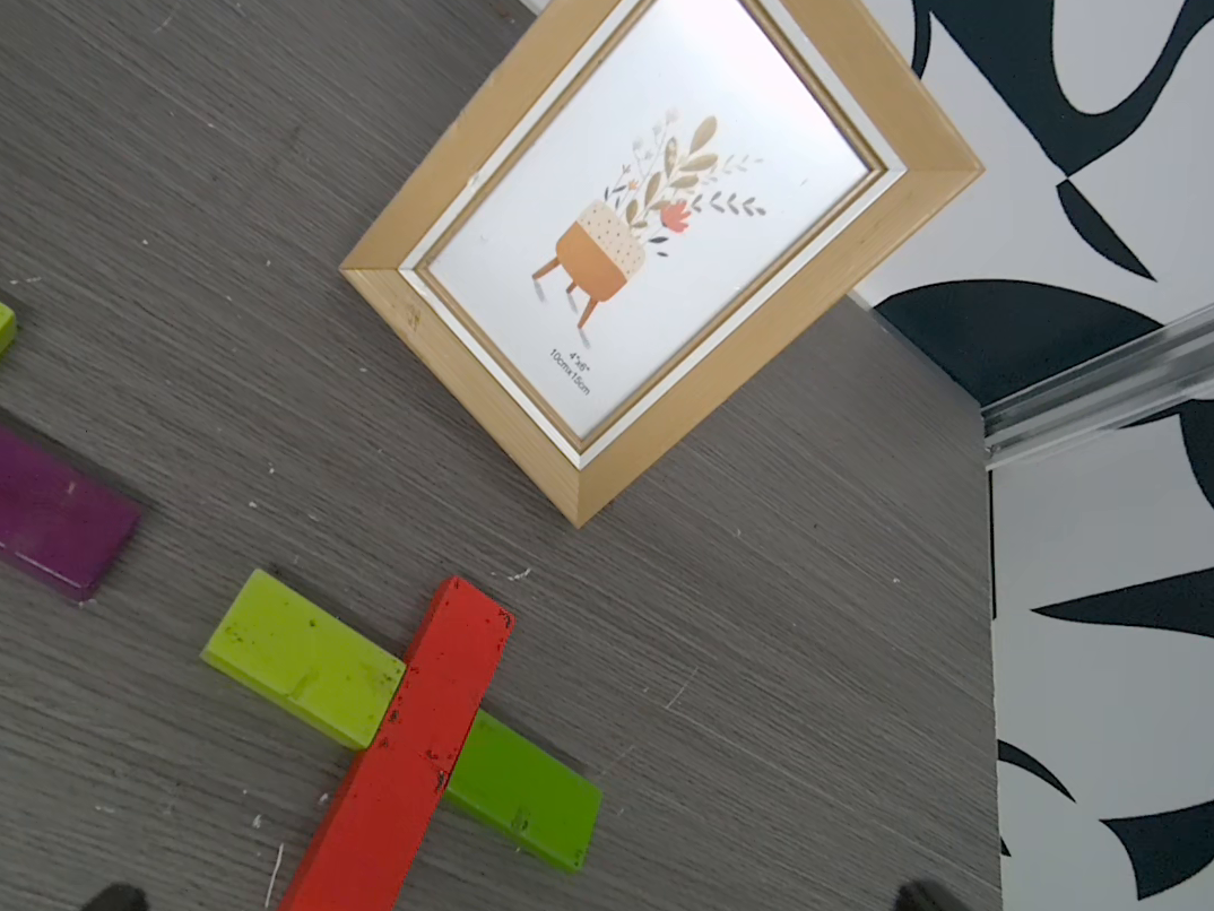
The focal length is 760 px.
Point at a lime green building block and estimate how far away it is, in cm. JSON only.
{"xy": [277, 647], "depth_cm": 24.2}
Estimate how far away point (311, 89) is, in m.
0.344
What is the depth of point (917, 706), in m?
0.424
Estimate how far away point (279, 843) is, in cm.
23.6
